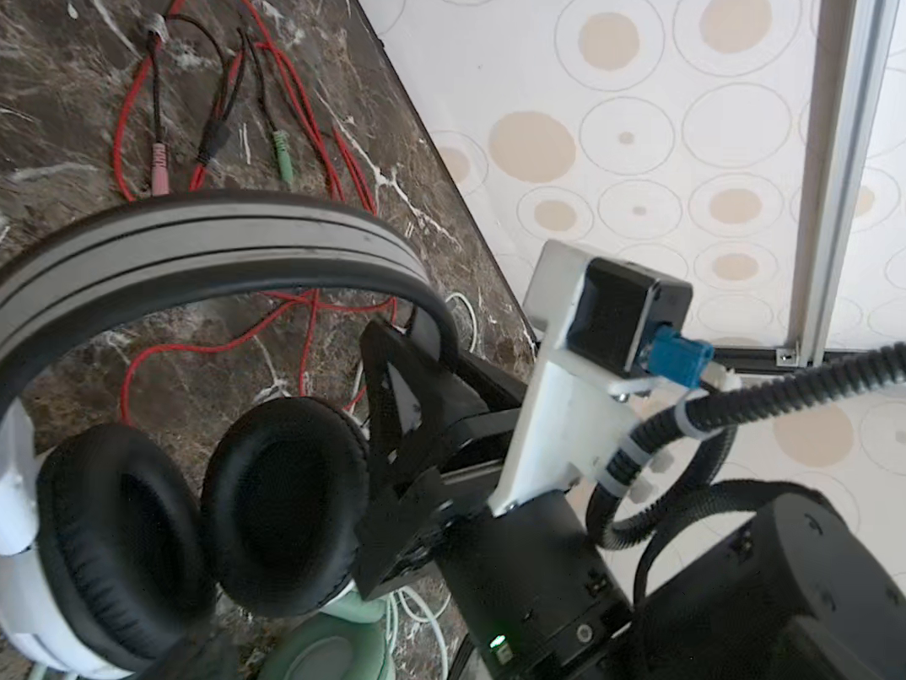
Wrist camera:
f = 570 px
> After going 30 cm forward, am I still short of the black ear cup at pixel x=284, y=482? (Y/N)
N
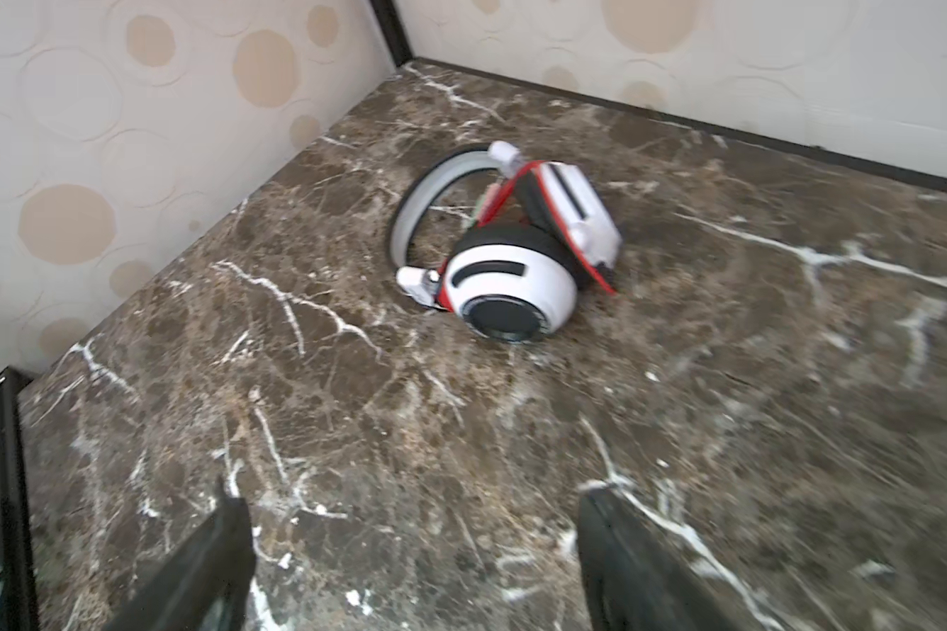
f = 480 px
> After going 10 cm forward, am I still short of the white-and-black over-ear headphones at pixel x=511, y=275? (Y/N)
Y
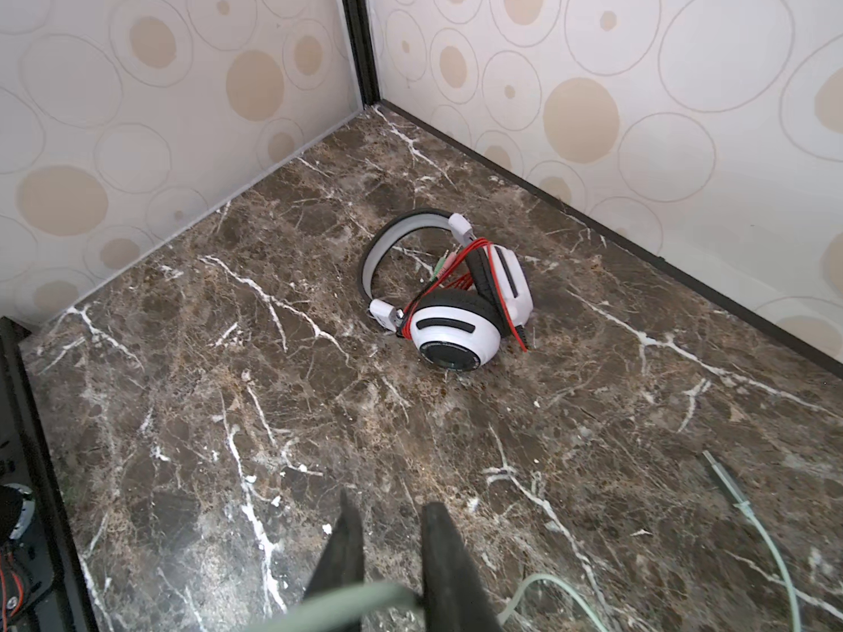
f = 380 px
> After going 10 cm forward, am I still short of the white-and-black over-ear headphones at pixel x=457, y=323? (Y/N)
Y
